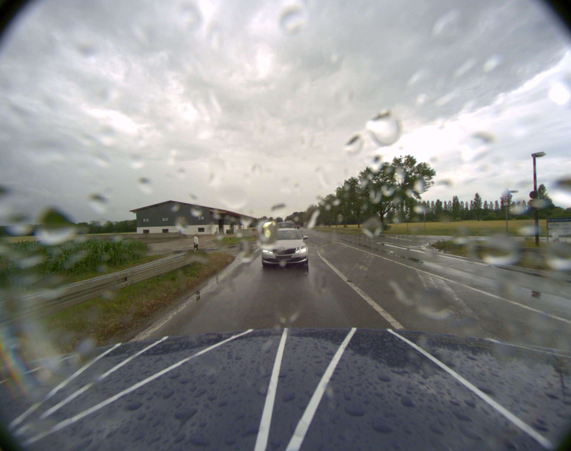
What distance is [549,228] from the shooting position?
12.4 metres

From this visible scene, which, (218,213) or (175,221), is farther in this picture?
(218,213)

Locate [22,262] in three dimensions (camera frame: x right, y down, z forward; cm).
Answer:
(-1066, 148, 822)

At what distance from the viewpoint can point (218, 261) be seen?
29.7ft

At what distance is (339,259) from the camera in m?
9.33

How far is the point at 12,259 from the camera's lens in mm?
8162

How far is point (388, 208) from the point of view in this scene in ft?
119

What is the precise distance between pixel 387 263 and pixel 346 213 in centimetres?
4232

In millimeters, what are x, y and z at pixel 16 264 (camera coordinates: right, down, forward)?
(-10079, 1477, 7604)

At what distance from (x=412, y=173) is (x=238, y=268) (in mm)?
35666

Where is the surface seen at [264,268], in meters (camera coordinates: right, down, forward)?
(-0.78, 1.64, 7.63)

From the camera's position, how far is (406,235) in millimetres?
25148

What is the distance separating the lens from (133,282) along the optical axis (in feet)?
13.9

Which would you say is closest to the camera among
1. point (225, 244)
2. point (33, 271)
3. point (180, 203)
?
point (33, 271)

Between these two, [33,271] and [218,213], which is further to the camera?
[218,213]

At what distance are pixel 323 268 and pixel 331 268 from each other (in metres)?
0.33

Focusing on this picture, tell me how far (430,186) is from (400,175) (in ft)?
16.1

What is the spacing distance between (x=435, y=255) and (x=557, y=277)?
4.06 metres

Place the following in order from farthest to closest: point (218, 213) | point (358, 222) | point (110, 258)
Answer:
point (218, 213)
point (358, 222)
point (110, 258)

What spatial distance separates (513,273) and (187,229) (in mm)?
65050

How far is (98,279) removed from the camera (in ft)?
30.6

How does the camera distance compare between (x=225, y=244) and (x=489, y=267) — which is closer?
(x=489, y=267)

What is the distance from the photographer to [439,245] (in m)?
12.1
